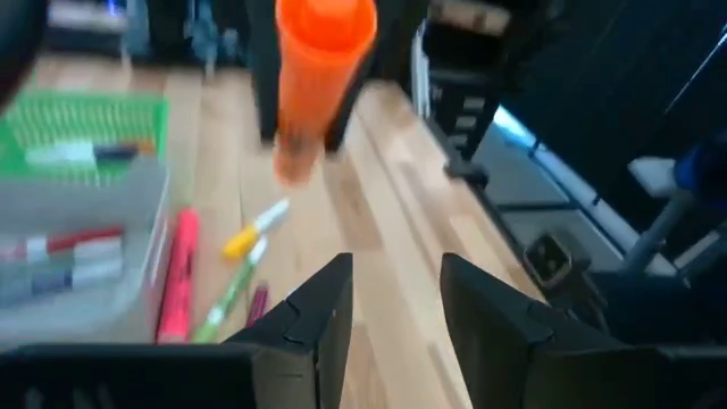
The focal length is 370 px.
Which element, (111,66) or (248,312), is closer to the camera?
(248,312)

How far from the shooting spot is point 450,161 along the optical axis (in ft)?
1.650

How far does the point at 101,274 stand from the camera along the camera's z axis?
27.2 cm

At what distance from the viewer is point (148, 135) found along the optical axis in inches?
14.89

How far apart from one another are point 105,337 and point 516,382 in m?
0.226

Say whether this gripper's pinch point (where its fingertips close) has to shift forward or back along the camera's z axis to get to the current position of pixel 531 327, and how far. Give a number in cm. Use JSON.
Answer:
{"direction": "back", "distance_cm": 4.6}

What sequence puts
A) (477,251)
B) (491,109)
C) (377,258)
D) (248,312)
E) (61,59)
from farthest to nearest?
1. (491,109)
2. (61,59)
3. (477,251)
4. (377,258)
5. (248,312)

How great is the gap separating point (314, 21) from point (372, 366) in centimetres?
25.4

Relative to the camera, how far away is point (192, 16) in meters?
0.523

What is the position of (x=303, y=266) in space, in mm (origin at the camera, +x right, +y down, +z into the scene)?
(-56, 52, 330)

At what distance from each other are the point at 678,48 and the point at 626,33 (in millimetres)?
264

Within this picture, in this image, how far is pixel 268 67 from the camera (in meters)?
0.122

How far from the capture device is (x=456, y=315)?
0.092 metres

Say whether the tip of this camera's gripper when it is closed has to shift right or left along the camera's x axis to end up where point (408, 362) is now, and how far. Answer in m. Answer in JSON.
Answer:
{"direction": "right", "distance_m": 0.023}

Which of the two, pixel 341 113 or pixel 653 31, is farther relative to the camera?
pixel 653 31

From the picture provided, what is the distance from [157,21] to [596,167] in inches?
89.60

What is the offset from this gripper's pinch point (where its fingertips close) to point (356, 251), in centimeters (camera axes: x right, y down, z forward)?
(-2.0, 2.3, 24.7)

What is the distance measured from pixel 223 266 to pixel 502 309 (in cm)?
28.4

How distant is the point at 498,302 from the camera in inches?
2.92

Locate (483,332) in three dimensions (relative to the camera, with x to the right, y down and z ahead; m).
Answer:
(0.025, 0.026, 0.077)

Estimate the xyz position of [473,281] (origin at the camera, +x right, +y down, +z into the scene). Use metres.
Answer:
(0.025, 0.017, 0.086)

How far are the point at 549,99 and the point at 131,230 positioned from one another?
2.526 meters

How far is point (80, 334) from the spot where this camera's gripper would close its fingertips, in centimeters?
19.0

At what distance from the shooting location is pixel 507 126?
2.625 metres

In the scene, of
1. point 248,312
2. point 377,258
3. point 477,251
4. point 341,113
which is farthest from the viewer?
point 477,251

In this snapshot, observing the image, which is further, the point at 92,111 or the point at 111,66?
the point at 111,66

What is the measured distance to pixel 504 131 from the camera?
2.562 meters
